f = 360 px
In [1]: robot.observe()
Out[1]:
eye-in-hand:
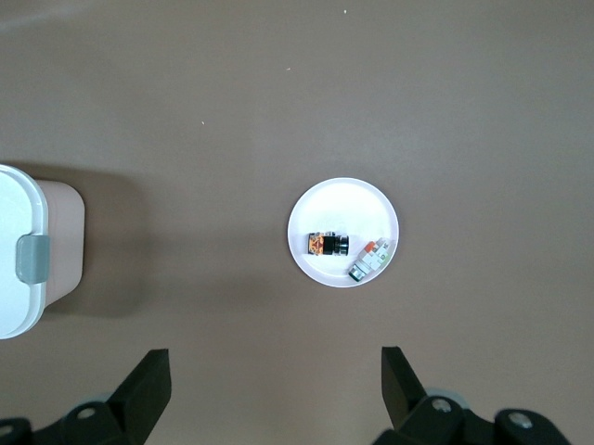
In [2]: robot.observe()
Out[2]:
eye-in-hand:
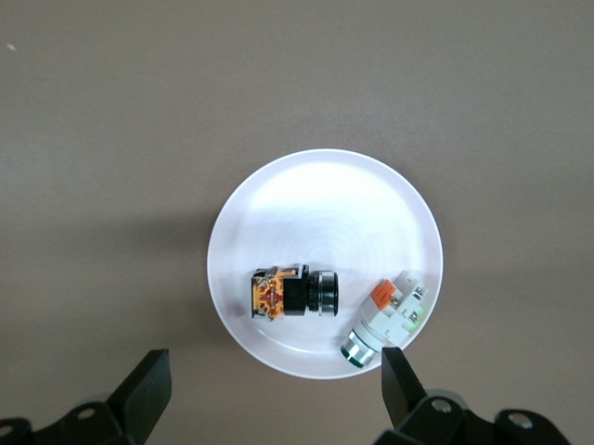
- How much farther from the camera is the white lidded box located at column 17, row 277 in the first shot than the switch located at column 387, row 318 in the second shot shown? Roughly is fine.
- 21 cm
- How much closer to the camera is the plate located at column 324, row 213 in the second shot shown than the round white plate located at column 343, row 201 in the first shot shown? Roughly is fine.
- 32 cm
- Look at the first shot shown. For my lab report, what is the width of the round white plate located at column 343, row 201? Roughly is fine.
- 19 cm
